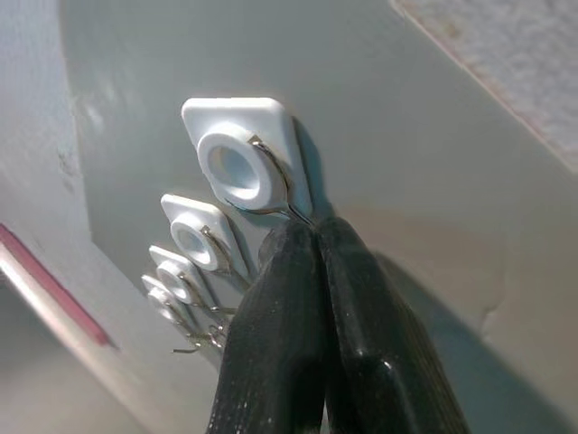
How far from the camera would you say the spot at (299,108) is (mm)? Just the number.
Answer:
101
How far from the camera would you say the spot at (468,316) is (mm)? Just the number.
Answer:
107
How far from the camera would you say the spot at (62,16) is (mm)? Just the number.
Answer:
151
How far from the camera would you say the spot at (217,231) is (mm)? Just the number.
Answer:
159
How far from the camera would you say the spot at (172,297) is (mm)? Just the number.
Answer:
256
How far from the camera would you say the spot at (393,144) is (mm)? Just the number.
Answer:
89
